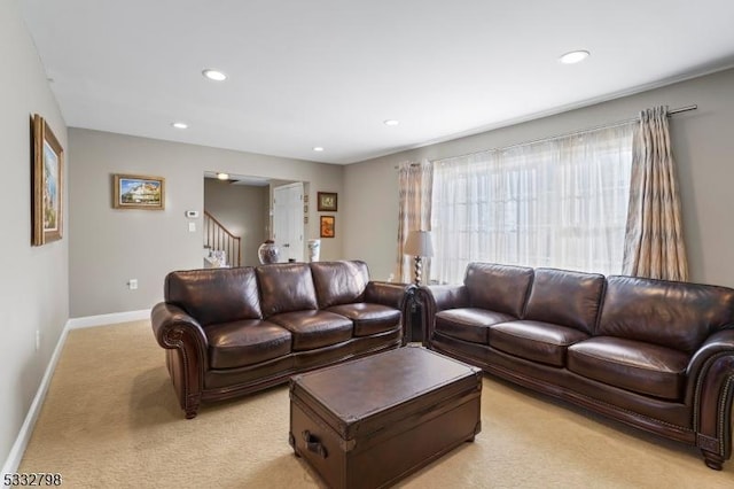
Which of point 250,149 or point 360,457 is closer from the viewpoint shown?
point 360,457

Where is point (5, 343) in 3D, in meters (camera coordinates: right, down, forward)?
(-1.76, 0.48, 1.73)

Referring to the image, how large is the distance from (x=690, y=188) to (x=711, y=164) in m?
0.21

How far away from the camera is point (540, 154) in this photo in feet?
12.6

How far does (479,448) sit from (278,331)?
1592mm

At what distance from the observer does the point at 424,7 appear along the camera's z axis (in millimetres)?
1987

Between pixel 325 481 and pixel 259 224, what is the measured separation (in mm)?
8170

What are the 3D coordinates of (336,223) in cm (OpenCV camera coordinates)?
(-58, -40, 671)

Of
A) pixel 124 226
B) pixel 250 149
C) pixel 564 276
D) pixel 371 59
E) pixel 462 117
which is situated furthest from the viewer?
pixel 250 149

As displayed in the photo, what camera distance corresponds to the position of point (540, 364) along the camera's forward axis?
2.62 meters

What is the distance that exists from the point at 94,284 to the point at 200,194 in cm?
174

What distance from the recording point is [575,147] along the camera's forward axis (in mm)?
3527

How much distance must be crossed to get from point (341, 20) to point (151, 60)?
1527 millimetres

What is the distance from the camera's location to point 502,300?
11.4 ft

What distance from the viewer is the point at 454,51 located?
2.46 m

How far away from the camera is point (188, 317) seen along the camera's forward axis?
7.94 ft

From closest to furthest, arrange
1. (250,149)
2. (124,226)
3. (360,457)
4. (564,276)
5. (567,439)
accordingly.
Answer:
(360,457), (567,439), (564,276), (124,226), (250,149)

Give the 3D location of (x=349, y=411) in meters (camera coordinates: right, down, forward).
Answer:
(-0.08, 0.77, 1.63)

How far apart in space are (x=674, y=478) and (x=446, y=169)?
3.76 m

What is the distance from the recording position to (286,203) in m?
7.23

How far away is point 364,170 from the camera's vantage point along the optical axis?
6.25 meters

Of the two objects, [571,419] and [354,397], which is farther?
[571,419]

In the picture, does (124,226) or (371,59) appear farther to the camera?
(124,226)
